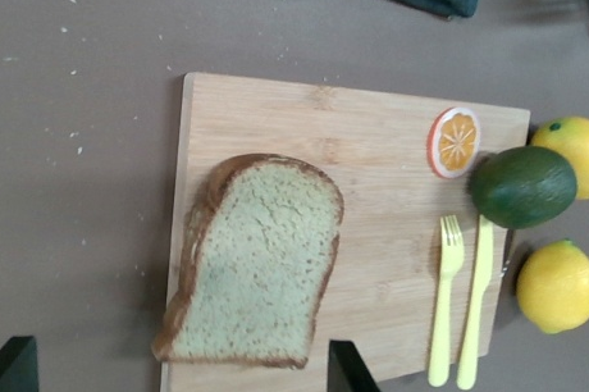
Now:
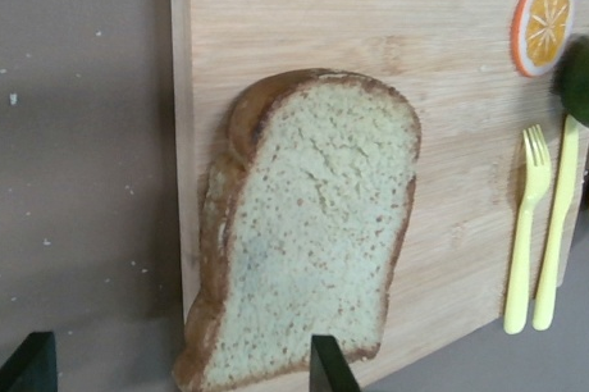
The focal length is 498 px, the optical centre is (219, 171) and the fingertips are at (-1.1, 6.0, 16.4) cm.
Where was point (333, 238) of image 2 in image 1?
[273, 269]
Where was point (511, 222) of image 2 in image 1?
[433, 289]
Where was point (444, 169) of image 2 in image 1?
[371, 237]
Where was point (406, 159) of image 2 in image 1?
[331, 222]
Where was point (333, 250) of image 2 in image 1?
[272, 277]
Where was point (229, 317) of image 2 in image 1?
[193, 308]
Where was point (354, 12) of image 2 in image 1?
[302, 120]
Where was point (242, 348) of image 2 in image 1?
[200, 334]
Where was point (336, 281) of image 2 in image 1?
[273, 300]
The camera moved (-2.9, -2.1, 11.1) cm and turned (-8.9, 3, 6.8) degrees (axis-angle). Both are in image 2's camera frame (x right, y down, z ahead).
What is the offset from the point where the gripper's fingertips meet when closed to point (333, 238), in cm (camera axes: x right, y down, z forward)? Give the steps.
Same point in image 1: (273, 269)
Lens distortion: small
With the camera's turn undone = (273, 269) rotated by (8.9, -3, -6.8) degrees = (252, 185)
Disparity in x = 252 − 333 = -81 px
Pixels from centre = 252 − 219 = 33 px
Depth = (focal length × move right − pixels from centre × move ahead) ÷ disparity = (498 × (-2.9) − 33 × 11.1) ÷ (-81) = (-1444.2 − 366.3) ÷ (-81) = -1810.5 ÷ (-81) = 22.4 cm
Right of the camera = (x − centre x) × depth ÷ focal length = (333 − 219) × 22.4 ÷ 498 = 5.1 cm
Down from the camera = (y − centre y) × depth ÷ focal length = (238 − 171) × 22.4 ÷ 498 = 3.0 cm
Offset = (right, down, depth) − fingertips = (5.1, 3.0, 22.4) − (-1.1, 6.0, 16.4) = (6.2, -3.0, 6.0) cm
Would closing now pinch that exact spot? no
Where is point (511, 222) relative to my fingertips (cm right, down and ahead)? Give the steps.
Same point in image 1: (433, 289)
Lens distortion: small
With the camera's turn undone = (433, 289) rotated by (8.9, -3, -6.8) degrees = (406, 185)
Disparity in x = 406 − 511 = -105 px
Pixels from centre = 406 − 219 = 187 px
Depth = (focal length × move right − pixels from centre × move ahead) ÷ disparity = (498 × (-2.9) − 187 × 11.1) ÷ (-105) = (-1444.2 − 2075.7) ÷ (-105) = -3519.9 ÷ (-105) = 33.5 cm
Right of the camera ≈ 19.9 cm
Down from the camera ≈ 3.5 cm
Offset = (right, down, depth) − fingertips = (19.9, 3.5, 33.5) − (-1.1, 6.0, 16.4) = (21.0, -2.5, 17.1) cm
Would closing now pinch that exact spot? no
